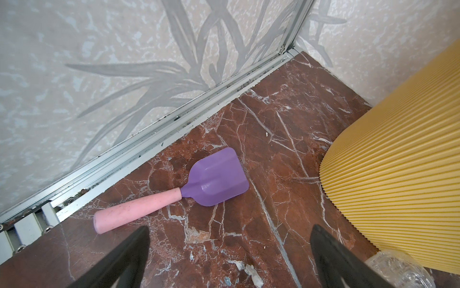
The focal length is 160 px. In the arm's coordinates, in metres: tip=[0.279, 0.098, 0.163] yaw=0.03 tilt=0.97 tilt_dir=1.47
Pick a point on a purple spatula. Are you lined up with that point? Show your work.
Purple spatula: pixel (218, 181)
Where the gripper would land if lowered vertically: (206, 236)
Gap right in the picture ~ 0.012 m
Gap up in the picture ~ 0.069 m
Picture right, in the arm's axes = (cos(yaw), sin(yaw)) = (cos(0.03), sin(0.03)) = (1.000, 0.030)
Picture up, in the arm's axes = (-sin(yaw), cos(yaw)) = (-0.030, 1.000)
Move = gap right * picture right + gap up * picture up = 0.012 * (1.000, 0.030) + 0.069 * (-0.030, 1.000) = (0.010, 0.069) m
Goal = tip + move = (0.279, 0.098) + (0.010, 0.069) = (0.289, 0.167) m
Distance to move = sqrt(0.010**2 + 0.069**2) = 0.070 m
Lined up (within 0.02 m)? 0.070 >= 0.02, so no
